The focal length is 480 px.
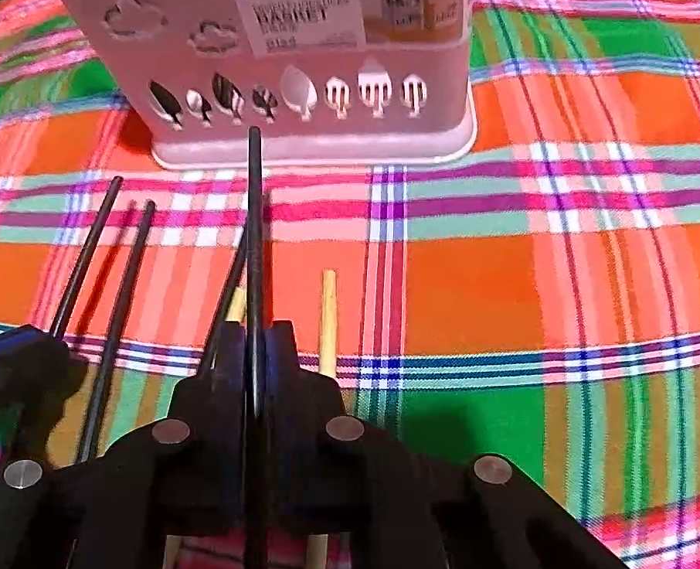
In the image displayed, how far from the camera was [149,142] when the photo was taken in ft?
0.676

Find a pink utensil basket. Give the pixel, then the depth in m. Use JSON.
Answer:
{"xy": [277, 8], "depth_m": 0.125}

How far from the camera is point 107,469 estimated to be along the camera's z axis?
0.067 meters

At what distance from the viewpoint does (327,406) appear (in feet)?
0.303

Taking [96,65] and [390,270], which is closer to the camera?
[390,270]

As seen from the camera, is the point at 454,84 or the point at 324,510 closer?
the point at 324,510

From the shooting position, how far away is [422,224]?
0.167 meters

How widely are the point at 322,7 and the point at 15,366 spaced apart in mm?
147

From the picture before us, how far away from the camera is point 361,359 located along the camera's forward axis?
0.148 m

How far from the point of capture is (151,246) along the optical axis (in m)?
0.177

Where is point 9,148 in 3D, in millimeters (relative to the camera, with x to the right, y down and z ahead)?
(-196, -75, 217)

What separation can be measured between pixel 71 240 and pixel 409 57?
0.520 feet

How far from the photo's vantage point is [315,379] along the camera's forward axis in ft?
0.324

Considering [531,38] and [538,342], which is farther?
[531,38]

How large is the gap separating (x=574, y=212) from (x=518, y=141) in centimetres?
3.8

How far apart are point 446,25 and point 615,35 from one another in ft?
0.461

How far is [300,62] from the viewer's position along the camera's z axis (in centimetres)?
14.6

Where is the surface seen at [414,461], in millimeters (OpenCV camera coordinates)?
(12, 31, 79)
